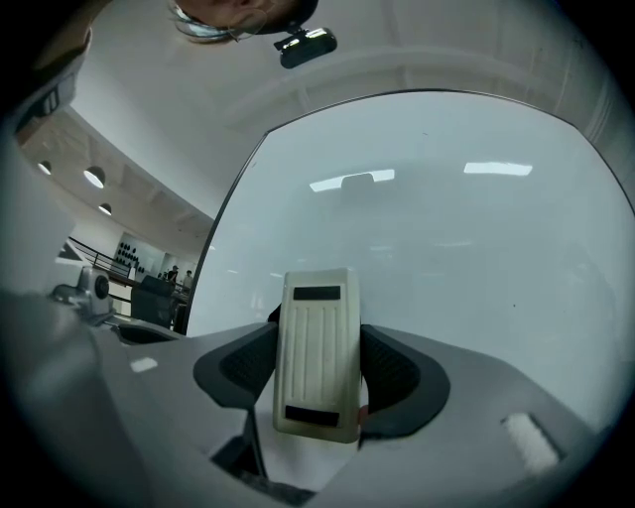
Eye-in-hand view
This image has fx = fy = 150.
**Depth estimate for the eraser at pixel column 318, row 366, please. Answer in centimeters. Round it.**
From the lens, the eraser at pixel column 318, row 366 is about 7 cm away.

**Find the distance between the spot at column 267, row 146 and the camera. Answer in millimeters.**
From where the picture was taken, the spot at column 267, row 146 is about 379 mm away.

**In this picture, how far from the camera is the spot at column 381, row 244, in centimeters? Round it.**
From where the picture was taken, the spot at column 381, row 244 is about 16 cm away.

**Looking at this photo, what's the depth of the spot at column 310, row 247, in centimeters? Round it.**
From the viewpoint of this photo, the spot at column 310, row 247 is 19 cm away.

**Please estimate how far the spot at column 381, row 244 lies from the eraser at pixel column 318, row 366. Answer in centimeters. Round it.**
Measured in 3D, the distance from the spot at column 381, row 244 to the eraser at pixel column 318, row 366 is 13 cm.

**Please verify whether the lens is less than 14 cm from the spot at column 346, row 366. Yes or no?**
Yes.

